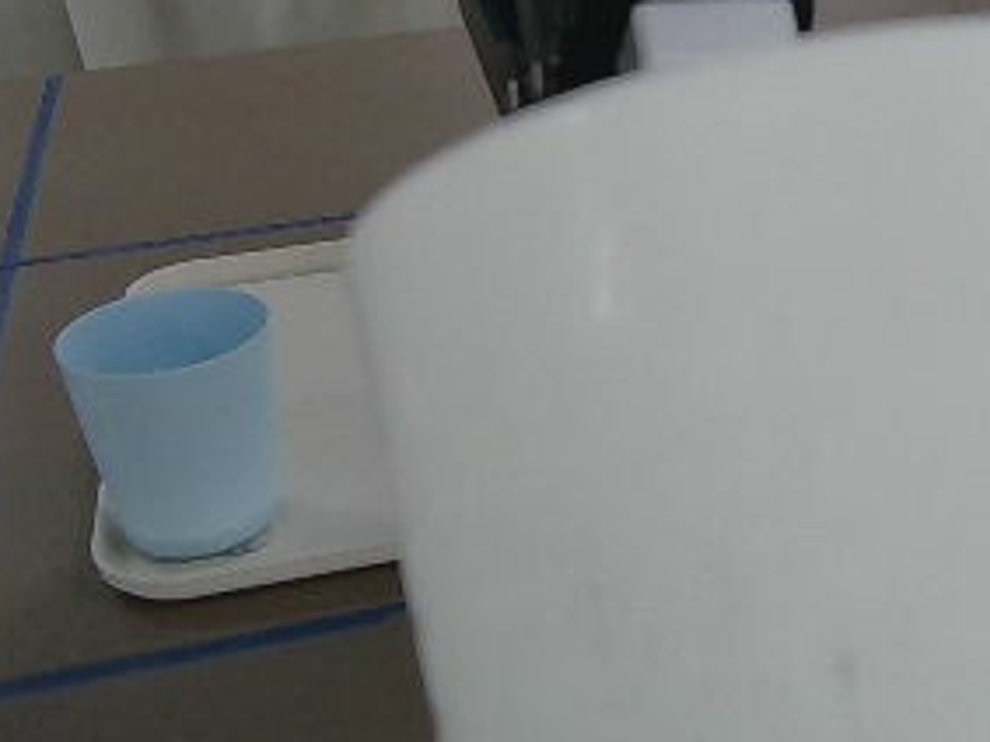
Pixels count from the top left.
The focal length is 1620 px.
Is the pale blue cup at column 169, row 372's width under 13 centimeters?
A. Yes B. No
A.

